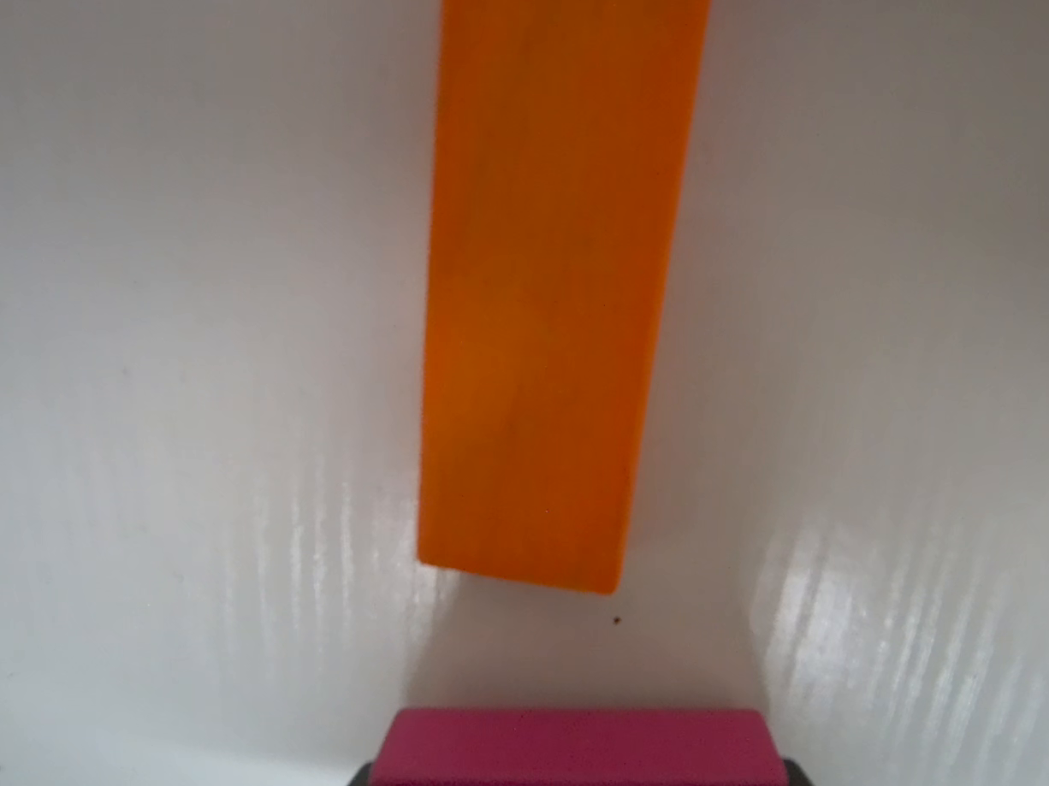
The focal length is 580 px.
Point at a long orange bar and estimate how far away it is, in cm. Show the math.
Pixel: (570, 52)
Edge pixels: (430, 249), (663, 284)
Size in pixels = √((663 - 430)² + (284 - 249)²) = 236 px
Actual size ≈ 2.9 cm
Depth = focal length · actual size / size in pixels = 580 · 2.9 / 236 = 7.1 cm
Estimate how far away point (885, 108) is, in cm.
7.7
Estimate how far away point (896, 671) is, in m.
0.098
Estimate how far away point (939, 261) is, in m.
0.081
